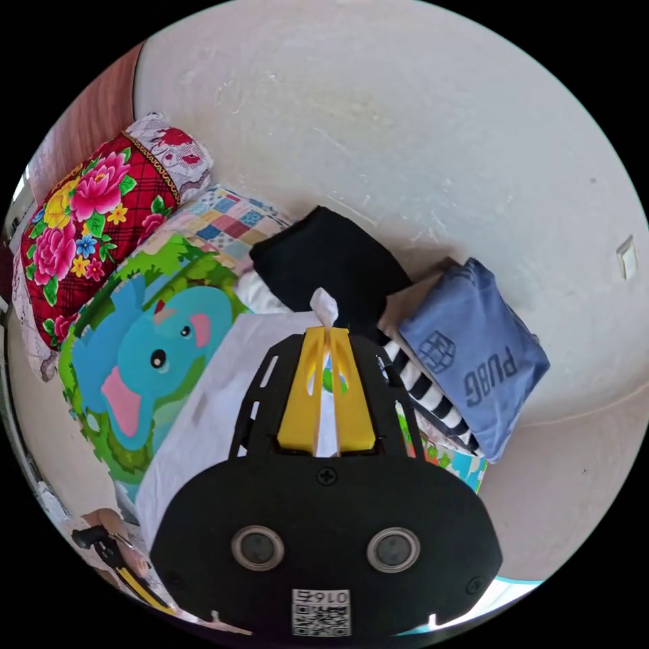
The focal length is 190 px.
In this image, the depth of the spot at 381,417 is roughly 0.066 metres.
The distance between the lens and the spot at 201,222 is 0.685 metres.
The 3D distance between the spot at 451,462 and the spot at 185,311 comes to 1.101 metres.
Of the spot at 174,437 and the spot at 451,462, nearest the camera position is the spot at 174,437.
Of the spot at 185,311 and the spot at 240,251, the camera is closer to the spot at 185,311.
